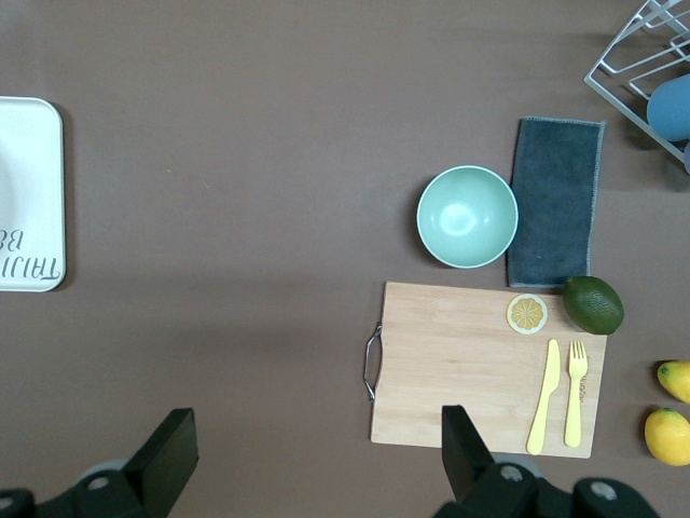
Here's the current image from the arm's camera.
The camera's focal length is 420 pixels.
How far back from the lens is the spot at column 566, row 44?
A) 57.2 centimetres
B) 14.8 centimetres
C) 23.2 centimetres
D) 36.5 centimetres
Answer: A)
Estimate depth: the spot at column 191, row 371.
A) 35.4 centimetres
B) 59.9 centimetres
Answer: B)
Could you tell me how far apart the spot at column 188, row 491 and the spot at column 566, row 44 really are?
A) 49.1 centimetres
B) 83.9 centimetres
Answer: B)
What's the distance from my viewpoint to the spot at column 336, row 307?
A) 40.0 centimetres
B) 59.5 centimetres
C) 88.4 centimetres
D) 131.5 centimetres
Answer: B)
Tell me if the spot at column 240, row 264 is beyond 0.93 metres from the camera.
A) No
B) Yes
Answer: A)
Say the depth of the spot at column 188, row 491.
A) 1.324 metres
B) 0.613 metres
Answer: B)
